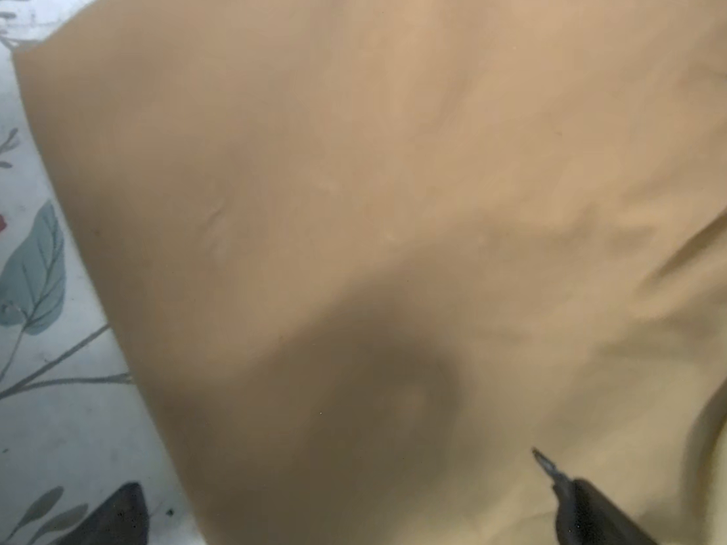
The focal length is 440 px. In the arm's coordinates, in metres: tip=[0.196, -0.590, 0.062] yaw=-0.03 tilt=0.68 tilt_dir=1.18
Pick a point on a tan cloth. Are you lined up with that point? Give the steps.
Tan cloth: at (477, 167)
Spot straight below the gripper: (320, 473)
Offset right in the picture ≈ 0.041 m
Offset up in the picture ≈ 0.078 m
Picture right, in the arm's axes = (cos(yaw), sin(yaw)) = (cos(-0.03), sin(-0.03)) = (1.000, -0.030)
Picture up, in the arm's axes = (-sin(yaw), cos(yaw)) = (0.030, 1.000)
Move = offset right × picture right + offset up × picture up = 0.041 × (1.000, -0.030) + 0.078 × (0.030, 1.000) = (0.043, 0.077) m
Goal = tip + move = (0.196, -0.590) + (0.043, 0.077) = (0.239, -0.513) m
Distance to move = √(0.043² + 0.077²) = 0.088 m
Lined up (within 0.02 m)? 0.088 ≥ 0.02, so no
